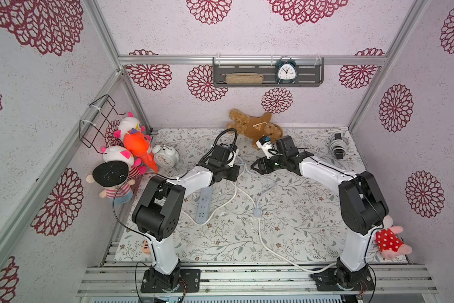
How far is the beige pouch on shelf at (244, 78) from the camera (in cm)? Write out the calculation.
Endpoints: (225, 78), (263, 78)
Real span ≈ 16.1 cm
Span in the image = 263 − 225 = 38 px
Focal length ≈ 210 px
Distance from the camera = focal length × real span ÷ span in the image = 210 × 16.1 ÷ 38 = 89.0 cm
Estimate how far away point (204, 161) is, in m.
0.786
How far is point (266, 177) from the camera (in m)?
1.035
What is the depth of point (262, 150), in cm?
86.4
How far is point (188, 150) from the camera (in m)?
1.140
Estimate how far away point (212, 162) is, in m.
0.775
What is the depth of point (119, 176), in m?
0.792
